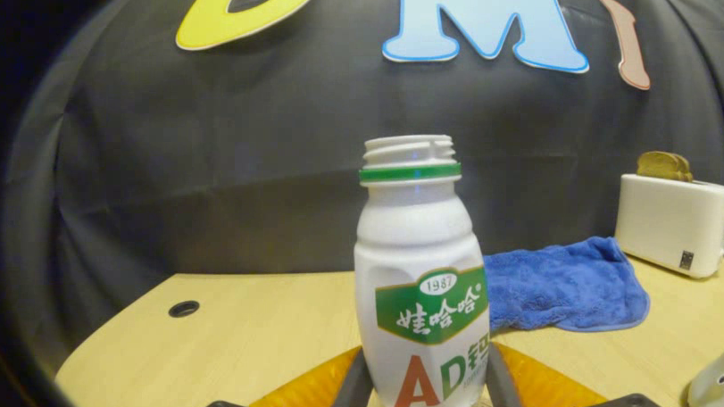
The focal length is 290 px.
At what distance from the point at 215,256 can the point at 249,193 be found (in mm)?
166

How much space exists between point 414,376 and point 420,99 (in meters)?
0.39

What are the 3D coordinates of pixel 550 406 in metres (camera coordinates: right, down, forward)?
(0.060, 0.079, 0.055)

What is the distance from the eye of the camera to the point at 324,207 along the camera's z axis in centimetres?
42.7

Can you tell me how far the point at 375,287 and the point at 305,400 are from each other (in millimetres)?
61

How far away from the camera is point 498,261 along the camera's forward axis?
13.70 inches

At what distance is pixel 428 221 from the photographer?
88 millimetres

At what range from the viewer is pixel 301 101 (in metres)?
0.40

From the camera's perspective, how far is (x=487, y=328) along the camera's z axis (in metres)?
0.10

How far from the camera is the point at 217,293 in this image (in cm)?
41.2

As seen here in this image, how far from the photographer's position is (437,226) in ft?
0.29

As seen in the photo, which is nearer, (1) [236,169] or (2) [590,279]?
(2) [590,279]

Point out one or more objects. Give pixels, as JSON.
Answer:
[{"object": "white water bottle", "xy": [420, 292]}]

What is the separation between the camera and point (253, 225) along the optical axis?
445 mm

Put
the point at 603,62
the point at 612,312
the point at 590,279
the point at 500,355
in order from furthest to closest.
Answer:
1. the point at 603,62
2. the point at 590,279
3. the point at 612,312
4. the point at 500,355

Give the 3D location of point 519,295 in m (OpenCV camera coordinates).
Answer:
(0.159, 0.108, 0.242)

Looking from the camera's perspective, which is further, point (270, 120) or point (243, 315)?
point (270, 120)

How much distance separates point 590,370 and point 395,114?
0.42 meters
